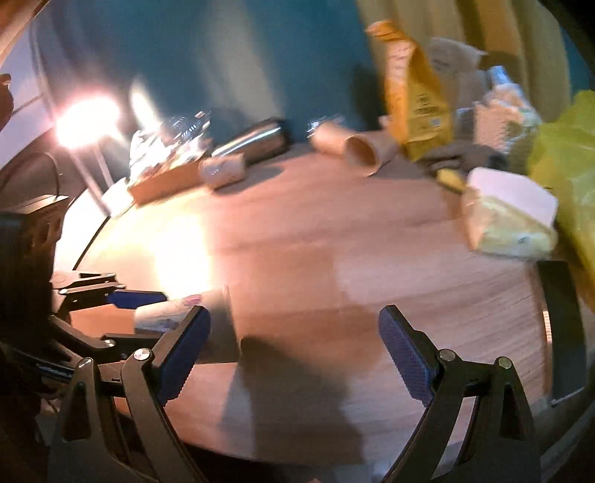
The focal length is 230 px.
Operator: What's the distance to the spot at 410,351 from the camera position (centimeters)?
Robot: 7.3 cm
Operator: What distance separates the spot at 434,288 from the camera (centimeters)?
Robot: 19.6 cm
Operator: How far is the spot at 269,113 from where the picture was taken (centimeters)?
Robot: 49.2 cm
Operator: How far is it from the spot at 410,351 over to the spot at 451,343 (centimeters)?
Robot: 13.3 cm
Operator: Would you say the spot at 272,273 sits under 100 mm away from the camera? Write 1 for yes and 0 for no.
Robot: 0
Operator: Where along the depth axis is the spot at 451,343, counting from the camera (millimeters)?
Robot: 154 mm
